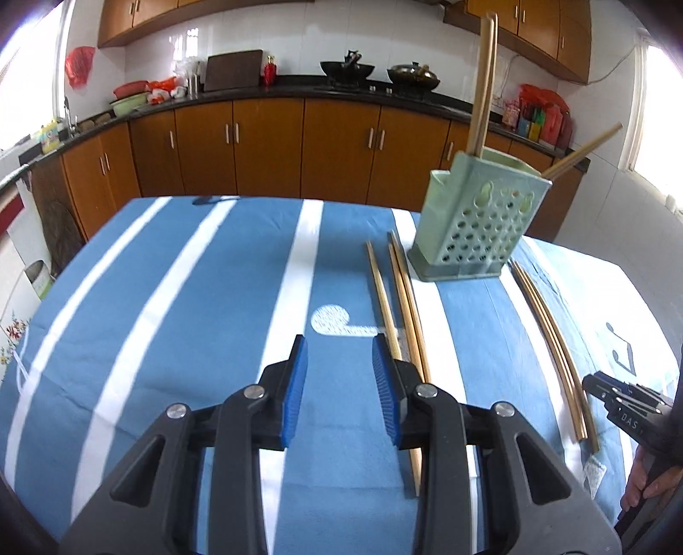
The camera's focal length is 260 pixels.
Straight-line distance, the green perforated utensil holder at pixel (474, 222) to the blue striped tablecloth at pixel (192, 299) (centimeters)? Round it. Approx. 28 cm
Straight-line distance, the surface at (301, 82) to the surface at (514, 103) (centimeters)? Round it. Approx. 157 cm
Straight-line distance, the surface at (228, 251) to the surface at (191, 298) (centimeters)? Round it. Approx. 8 cm
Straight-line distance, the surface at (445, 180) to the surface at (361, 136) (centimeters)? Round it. Approx. 115 cm
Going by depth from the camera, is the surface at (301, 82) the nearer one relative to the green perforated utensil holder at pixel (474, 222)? No
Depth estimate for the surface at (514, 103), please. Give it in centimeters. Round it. Approx. 131 cm
